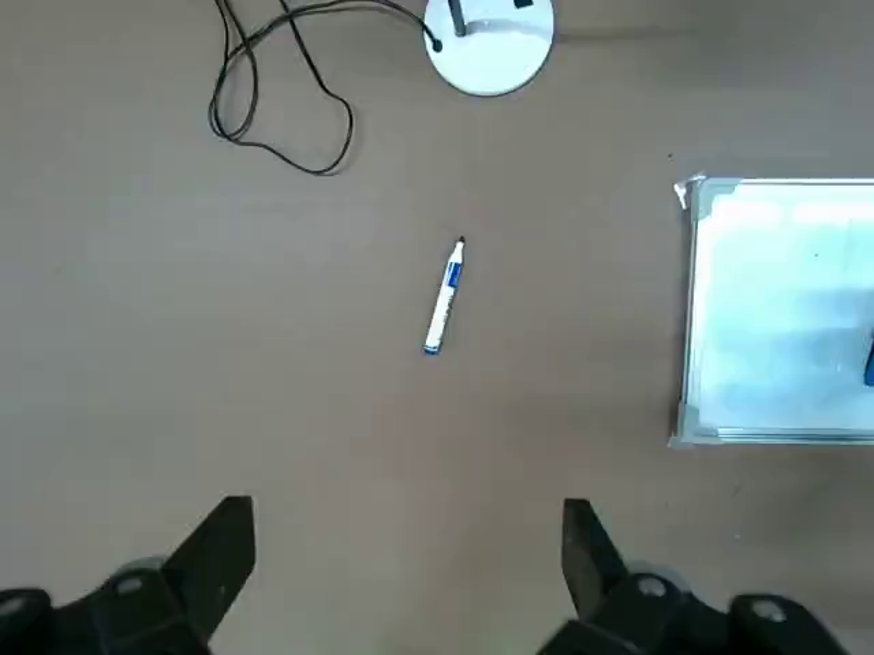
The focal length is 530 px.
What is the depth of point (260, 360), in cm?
62.3
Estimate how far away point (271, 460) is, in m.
0.635
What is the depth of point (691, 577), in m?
0.630
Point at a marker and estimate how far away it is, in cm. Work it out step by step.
Position in the image: (456, 259)
Opposite edges: (430, 353), (462, 236)
Span in pixels = √((462 - 430)² + (353 - 236)²) = 121 px
Real span ≈ 13.6 cm
Depth = focal length × real span / span in pixels = 530 × 13.6 / 121 = 59.6 cm
